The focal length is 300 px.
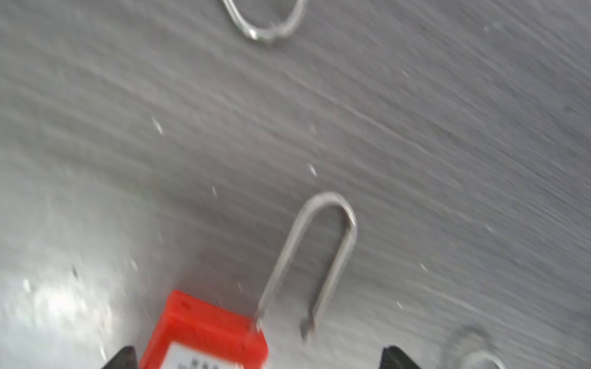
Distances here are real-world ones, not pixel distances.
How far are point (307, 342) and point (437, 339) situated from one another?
0.216 ft

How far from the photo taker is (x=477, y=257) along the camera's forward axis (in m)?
0.155

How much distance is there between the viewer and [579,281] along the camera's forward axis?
176mm

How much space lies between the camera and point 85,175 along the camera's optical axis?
0.327 ft

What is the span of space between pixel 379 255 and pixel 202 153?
0.087 meters

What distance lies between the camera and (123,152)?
0.103 metres

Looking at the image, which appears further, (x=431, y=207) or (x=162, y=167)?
(x=431, y=207)

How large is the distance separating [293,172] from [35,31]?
10.0cm

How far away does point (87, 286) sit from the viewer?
10.3 centimetres

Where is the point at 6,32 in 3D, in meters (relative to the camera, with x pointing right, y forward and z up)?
(-0.094, 0.089, 0.047)

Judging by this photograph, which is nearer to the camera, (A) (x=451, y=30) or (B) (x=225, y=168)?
(B) (x=225, y=168)

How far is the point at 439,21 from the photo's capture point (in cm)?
13.7

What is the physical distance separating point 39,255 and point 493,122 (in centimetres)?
19.4

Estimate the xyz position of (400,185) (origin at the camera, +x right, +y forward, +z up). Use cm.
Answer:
(4.5, 13.9, -0.1)

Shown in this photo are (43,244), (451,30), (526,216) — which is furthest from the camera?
(526,216)

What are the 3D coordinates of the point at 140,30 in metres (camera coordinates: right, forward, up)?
(-0.055, 0.102, 0.051)

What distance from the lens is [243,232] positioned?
0.119m

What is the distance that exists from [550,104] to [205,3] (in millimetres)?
164

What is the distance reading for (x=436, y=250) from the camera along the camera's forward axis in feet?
0.484

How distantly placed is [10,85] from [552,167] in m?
0.232

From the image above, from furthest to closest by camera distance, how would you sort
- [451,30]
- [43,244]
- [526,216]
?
[526,216], [451,30], [43,244]

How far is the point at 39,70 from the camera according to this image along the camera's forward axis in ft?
0.305

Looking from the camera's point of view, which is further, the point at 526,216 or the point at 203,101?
the point at 526,216
